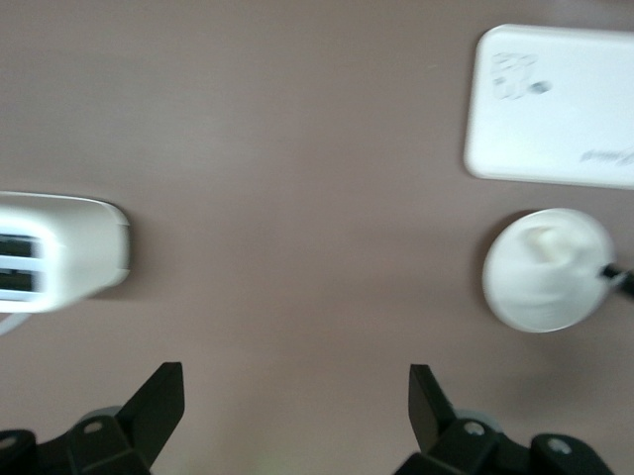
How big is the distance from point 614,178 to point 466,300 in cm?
30.1

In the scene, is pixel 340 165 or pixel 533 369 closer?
pixel 340 165

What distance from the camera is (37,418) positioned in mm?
636

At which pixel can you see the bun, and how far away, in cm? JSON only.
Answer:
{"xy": [550, 244], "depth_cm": 60.9}

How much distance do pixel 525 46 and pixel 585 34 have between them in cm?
9.1

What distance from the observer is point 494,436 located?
10.1 cm

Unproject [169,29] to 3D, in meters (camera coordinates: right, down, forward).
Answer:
(-0.218, -0.309, 0.553)

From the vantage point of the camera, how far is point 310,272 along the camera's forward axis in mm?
611

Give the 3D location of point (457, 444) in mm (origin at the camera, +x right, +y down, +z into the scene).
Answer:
(35, 52, 97)

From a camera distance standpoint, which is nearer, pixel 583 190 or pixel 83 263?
pixel 83 263

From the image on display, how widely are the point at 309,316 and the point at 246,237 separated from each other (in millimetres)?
162

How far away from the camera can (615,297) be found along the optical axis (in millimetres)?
634

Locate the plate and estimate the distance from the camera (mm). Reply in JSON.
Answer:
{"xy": [535, 291], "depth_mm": 620}

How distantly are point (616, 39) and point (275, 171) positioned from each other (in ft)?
1.784

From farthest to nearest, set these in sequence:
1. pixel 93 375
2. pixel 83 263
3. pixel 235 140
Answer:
pixel 93 375
pixel 235 140
pixel 83 263

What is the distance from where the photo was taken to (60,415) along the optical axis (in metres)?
0.636

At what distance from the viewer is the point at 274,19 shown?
21.86 inches

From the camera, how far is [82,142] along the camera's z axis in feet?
1.880

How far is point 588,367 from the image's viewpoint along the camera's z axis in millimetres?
650
